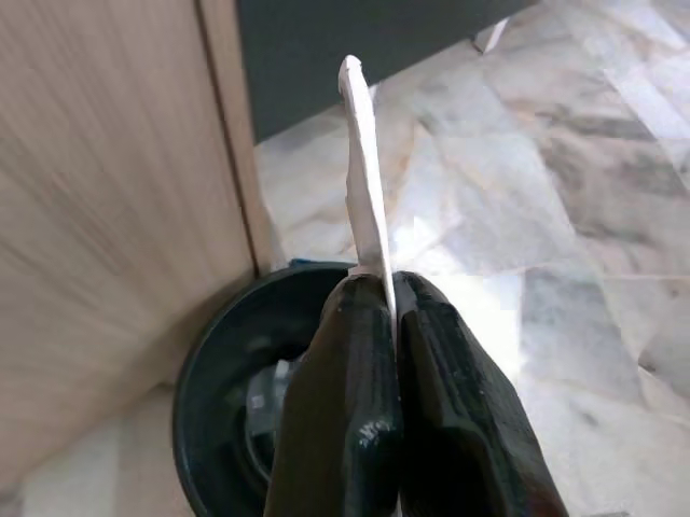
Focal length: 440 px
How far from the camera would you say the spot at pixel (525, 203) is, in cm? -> Around 88.0 centimeters
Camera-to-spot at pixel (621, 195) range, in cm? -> Around 91.3 centimeters
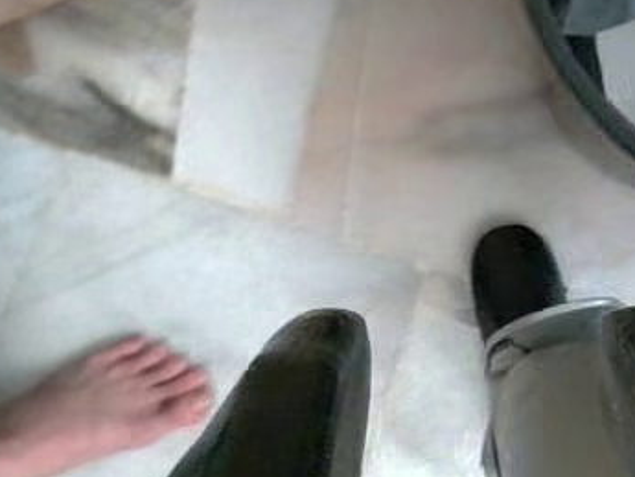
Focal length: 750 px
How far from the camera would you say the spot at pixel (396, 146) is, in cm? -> Around 62.4 centimeters
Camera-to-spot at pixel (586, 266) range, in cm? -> Around 58.1 centimeters
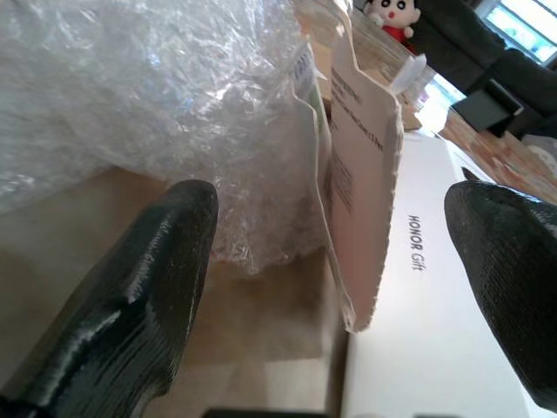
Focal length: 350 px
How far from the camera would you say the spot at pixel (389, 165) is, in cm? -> Around 8.8 centimeters
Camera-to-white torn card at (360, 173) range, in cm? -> Around 10.6 centimeters
